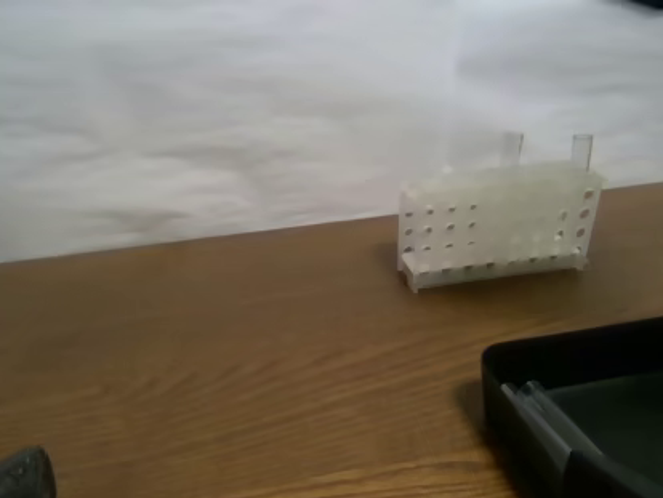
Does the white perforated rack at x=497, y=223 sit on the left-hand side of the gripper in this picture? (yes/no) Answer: No.
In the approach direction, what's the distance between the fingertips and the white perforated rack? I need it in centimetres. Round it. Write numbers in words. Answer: Thirty-nine centimetres.
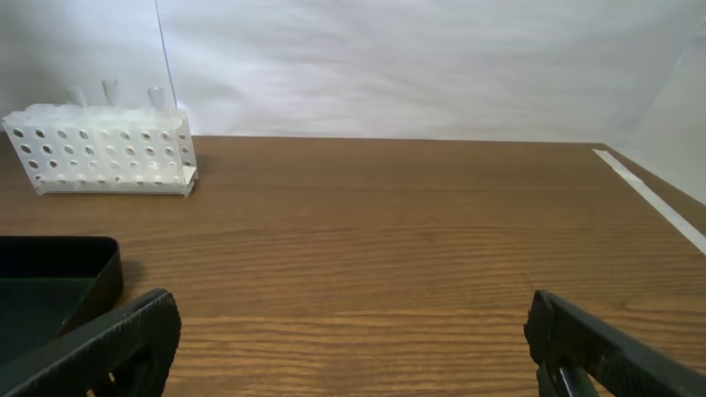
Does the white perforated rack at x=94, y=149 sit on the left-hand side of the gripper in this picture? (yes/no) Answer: Yes.
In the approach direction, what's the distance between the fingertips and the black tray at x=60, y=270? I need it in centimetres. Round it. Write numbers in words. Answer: Fourteen centimetres.
